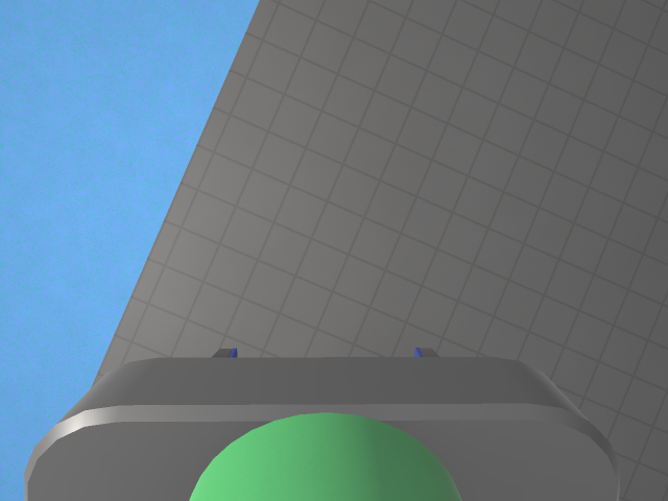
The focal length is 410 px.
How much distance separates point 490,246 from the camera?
0.770 ft

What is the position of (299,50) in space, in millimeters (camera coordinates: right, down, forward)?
(-19, -111, 229)

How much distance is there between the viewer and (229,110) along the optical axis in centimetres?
22.7

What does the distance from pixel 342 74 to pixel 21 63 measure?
1.202 metres

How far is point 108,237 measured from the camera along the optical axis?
3.465ft

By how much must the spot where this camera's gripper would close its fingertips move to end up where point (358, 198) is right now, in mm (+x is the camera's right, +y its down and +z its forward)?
(17, -71, 61)

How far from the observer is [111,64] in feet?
3.464

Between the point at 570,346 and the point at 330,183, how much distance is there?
6.57 inches

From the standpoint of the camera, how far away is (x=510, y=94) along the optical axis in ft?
0.771

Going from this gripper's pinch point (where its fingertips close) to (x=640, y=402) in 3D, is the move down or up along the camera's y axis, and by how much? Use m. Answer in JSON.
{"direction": "down", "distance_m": 0.046}

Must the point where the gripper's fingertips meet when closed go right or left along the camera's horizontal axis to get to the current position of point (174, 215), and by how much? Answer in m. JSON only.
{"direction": "left", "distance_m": 0.084}

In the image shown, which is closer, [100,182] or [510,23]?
[510,23]

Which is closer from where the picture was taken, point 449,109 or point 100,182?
point 449,109

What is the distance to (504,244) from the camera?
235 mm

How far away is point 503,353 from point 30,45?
132.2cm

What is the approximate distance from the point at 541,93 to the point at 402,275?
0.432 feet

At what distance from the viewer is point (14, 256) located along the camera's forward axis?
1044 mm

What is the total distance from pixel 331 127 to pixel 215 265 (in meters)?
0.100

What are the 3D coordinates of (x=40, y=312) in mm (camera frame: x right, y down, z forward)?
(-749, 158, 1048)

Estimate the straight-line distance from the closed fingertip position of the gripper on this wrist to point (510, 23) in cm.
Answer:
21.2

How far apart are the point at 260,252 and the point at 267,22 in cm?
12.7

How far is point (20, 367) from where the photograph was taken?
1.045 meters

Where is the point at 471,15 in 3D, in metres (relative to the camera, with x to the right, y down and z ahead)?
(0.078, -0.134, 0.234)

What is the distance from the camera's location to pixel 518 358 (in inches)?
9.28
